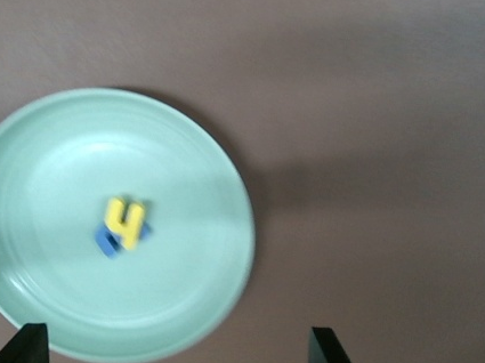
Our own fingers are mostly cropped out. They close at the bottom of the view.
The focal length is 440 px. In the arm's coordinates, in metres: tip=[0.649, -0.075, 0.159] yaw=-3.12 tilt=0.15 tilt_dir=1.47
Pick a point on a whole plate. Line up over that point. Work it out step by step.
Whole plate: at (22, 244)
Where the gripper would land: (196, 218)
Error right in the picture ≈ -0.128 m
Error up in the picture ≈ -0.018 m
Picture right, in the arm's axes = (cos(yaw), sin(yaw)) = (cos(-3.12), sin(-3.12)) = (-1.000, -0.022)
Picture up, in the arm's axes = (-sin(yaw), cos(yaw)) = (0.022, -1.000)
Move = error right * picture right + error up * picture up = -0.128 * (-1.000, -0.022) + (-0.018) * (0.022, -1.000) = (0.128, 0.021) m
Goal = tip + move = (0.649, -0.075) + (0.128, 0.021) = (0.777, -0.054) m
Length of the move = sqrt(0.128^2 + 0.021^2) = 0.130 m
Lined up already (within 0.02 m)? 0.130 >= 0.02, so no
